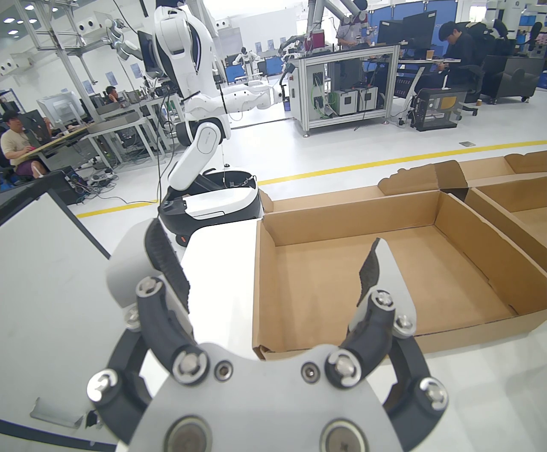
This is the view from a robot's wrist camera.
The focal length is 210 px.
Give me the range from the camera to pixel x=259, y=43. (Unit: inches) approximately 173.0 in
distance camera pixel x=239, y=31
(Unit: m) approximately 4.300 m
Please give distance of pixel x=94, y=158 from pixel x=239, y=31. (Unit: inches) approximately 161.5 in
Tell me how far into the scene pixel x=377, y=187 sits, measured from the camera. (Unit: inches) approximately 22.8 in
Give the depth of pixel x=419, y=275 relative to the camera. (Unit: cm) approximately 28.8 cm
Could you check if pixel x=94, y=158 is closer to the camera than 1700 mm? no
